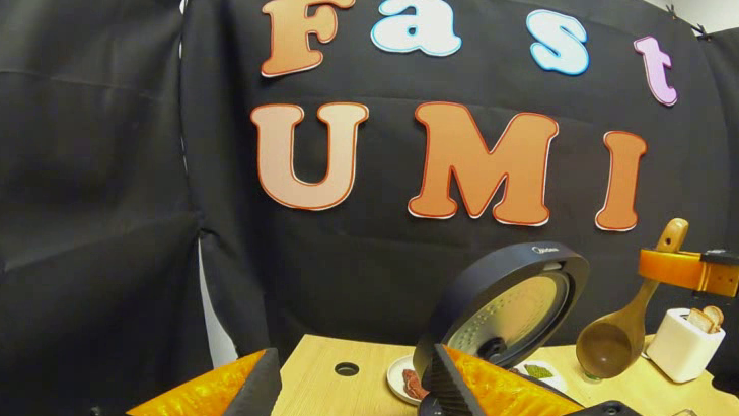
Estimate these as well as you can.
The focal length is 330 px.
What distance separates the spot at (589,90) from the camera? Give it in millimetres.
677
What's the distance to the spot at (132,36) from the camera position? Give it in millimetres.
572
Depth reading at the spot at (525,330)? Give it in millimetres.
384
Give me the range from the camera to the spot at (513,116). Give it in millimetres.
713
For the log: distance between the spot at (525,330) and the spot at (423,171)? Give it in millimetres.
480
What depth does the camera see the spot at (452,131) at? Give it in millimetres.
735
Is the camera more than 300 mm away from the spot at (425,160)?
yes
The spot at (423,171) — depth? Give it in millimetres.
759
